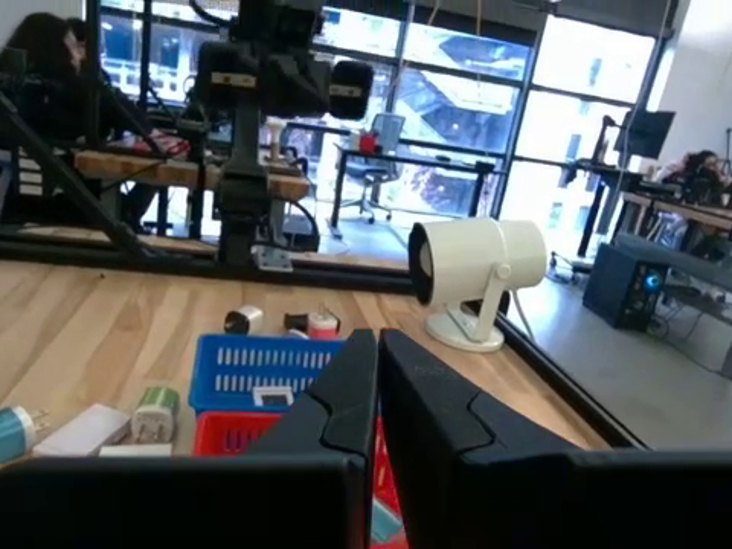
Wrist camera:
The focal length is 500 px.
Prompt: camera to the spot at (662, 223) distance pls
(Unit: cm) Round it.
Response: The depth is 365 cm.

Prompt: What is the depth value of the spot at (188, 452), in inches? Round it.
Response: Its depth is about 15 in.

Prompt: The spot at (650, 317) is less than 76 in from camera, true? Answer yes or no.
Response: no

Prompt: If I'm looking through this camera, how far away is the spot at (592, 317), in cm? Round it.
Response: The camera is 347 cm from the spot at (592, 317).

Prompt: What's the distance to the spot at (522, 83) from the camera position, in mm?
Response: I'd estimate 4428 mm.

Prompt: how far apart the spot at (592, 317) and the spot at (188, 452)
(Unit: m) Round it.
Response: Straight line: 3.52 m.

